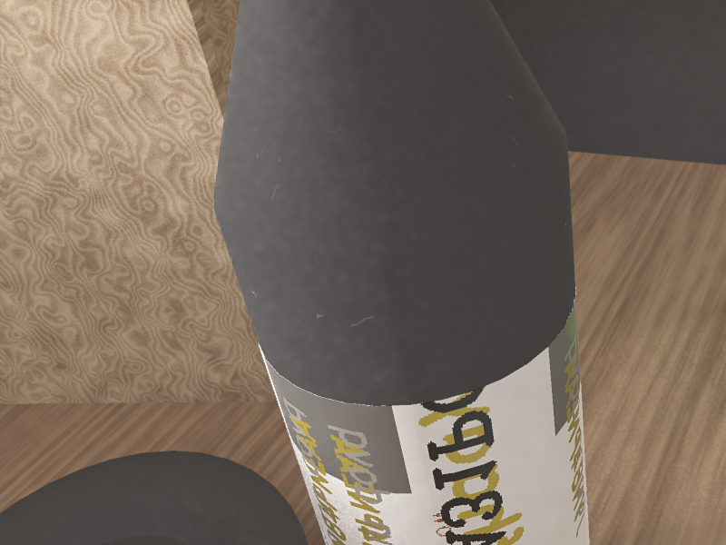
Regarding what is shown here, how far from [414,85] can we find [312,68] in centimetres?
1.8

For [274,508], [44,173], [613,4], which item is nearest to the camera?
[274,508]

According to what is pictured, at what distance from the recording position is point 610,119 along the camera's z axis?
2.496 ft

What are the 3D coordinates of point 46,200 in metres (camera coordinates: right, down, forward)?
(-0.138, -0.032, 0.351)

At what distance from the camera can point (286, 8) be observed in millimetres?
137

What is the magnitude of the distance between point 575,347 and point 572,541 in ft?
0.189

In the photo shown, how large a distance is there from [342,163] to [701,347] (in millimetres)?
289

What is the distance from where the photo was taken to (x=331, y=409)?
0.551 feet

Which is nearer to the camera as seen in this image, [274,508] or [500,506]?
[500,506]

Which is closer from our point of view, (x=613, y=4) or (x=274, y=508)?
(x=274, y=508)

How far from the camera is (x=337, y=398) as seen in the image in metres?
0.165

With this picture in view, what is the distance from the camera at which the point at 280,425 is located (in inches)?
15.07

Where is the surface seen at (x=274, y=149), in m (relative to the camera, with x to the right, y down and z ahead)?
(-0.016, -0.022, 0.144)

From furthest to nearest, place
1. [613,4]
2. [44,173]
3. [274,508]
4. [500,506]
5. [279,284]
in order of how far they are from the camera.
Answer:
[613,4] → [44,173] → [274,508] → [500,506] → [279,284]

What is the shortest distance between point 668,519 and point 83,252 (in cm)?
27.0

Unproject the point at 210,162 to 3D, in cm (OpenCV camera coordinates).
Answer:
(-6.1, -4.5, 32.4)

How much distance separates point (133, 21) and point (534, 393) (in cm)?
21.0

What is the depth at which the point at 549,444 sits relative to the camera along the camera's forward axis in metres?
0.181

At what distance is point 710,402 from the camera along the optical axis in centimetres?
34.4

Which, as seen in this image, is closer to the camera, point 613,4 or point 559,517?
point 559,517

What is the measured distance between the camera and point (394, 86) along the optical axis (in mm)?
136

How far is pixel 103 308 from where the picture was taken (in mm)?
383

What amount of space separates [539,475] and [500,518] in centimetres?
1.3
